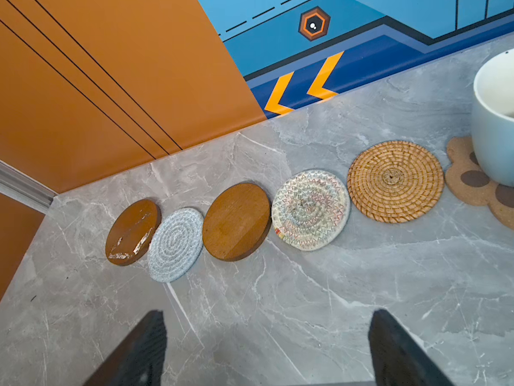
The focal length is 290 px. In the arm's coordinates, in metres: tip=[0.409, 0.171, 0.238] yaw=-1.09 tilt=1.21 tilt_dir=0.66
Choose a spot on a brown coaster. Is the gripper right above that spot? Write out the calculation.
Brown coaster: at (396, 173)
Where the gripper would land: (380, 384)
Error right in the image ≈ 0.067 m
Error up in the image ≈ 0.189 m
Image right, in the arm's axes = (cos(yaw), sin(yaw)) = (cos(-1.09), sin(-1.09)) = (0.462, -0.887)
Image up, in the arm's axes = (-sin(yaw), cos(yaw)) = (0.887, 0.462)
Move = error right × image right + error up × image up = 0.067 × (0.462, -0.887) + 0.189 × (0.887, 0.462) = (0.199, 0.028) m
Target = tip + move = (0.409, 0.171) + (0.199, 0.028) = (0.608, 0.199) m
Distance to move = √(0.199² + 0.028²) = 0.201 m
Lined up (within 0.02 m)? 0.201 ≥ 0.02, so no
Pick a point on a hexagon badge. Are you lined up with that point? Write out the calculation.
Hexagon badge: at (313, 25)
Where the gripper would land: (380, 384)
Error right in the image ≈ 0.021 m (measured parallel to the ground, though from here the point appears left of the landing spot)
Error up in the image ≈ 0.387 m
Image right, in the arm's axes = (cos(yaw), sin(yaw)) = (cos(-1.09), sin(-1.09)) = (0.462, -0.887)
Image up, in the arm's axes = (-sin(yaw), cos(yaw)) = (0.887, 0.462)
Move = error right × image right + error up × image up = 0.021 × (0.462, -0.887) + 0.387 × (0.887, 0.462) = (0.353, 0.160) m
Target = tip + move = (0.409, 0.171) + (0.353, 0.160) = (0.762, 0.331) m
Distance to move = √(0.353² + 0.160²) = 0.388 m
Lined up (within 0.02 m)? 0.388 ≥ 0.02, so no
